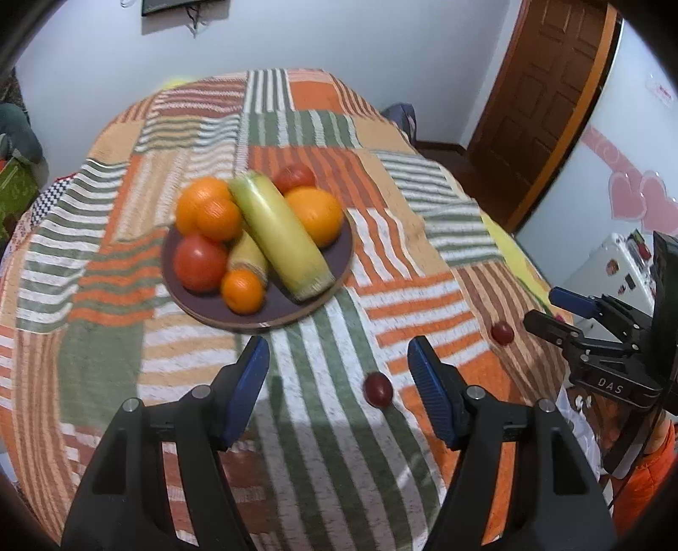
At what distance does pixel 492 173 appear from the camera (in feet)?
5.719

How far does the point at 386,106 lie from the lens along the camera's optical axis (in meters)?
1.425

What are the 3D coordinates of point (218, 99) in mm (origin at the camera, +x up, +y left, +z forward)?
(370, 260, 419)

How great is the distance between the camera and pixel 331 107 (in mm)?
478

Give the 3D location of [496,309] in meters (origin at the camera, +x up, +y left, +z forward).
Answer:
(-0.040, -0.172, 0.248)

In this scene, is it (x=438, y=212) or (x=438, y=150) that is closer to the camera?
(x=438, y=212)

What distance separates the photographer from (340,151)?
400mm

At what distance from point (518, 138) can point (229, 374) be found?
2177mm

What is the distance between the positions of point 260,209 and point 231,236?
3.3 cm

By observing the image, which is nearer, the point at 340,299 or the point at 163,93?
the point at 340,299

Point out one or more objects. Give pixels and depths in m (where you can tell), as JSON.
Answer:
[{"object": "white fridge", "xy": [615, 263]}, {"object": "door", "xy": [547, 85]}, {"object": "brown plate", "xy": [297, 312], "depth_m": 0.199}]

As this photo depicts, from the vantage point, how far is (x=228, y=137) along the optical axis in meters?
0.363

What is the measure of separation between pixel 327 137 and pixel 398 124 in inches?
44.09

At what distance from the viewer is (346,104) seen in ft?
1.714

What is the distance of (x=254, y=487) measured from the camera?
114 mm

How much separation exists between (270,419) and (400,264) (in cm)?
19.5

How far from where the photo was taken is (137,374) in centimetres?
14.6

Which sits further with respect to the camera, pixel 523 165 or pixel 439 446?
pixel 523 165
